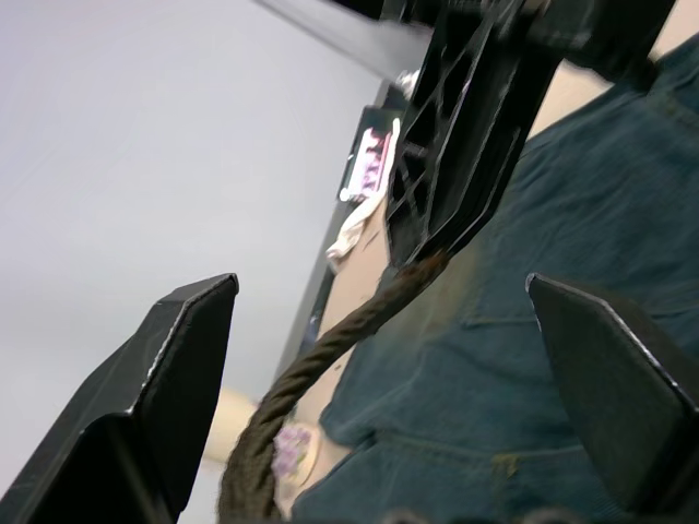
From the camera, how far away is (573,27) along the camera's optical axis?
0.087 meters

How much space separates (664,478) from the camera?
61 millimetres

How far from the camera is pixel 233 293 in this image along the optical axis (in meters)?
0.097

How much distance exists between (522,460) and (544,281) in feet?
0.511

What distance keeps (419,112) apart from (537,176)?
0.783 feet

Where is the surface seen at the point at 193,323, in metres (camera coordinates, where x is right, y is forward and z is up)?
(-0.027, 0.074, -0.011)

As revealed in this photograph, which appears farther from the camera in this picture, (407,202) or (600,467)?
(407,202)

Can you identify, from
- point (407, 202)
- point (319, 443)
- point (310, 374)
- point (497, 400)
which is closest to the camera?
point (310, 374)

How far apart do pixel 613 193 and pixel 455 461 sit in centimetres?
18.2

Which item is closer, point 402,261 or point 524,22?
point 524,22

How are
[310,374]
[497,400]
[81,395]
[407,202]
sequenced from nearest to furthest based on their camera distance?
[81,395], [310,374], [407,202], [497,400]

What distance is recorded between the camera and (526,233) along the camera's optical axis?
0.297 metres

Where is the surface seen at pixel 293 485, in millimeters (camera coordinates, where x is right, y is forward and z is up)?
(-53, 412, -219)

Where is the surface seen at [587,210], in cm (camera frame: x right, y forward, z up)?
(14.6, 25.7, 3.0)

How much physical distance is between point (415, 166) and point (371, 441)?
0.281 meters

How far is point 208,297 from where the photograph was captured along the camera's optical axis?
0.267 feet

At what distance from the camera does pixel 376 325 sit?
106 mm

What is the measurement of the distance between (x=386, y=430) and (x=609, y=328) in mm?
280

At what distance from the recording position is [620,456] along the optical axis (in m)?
0.070

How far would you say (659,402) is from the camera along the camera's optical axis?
0.200 ft

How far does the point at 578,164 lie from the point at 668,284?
12.2 cm

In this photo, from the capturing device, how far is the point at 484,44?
3.93 inches

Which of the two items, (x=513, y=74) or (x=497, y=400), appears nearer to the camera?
(x=513, y=74)
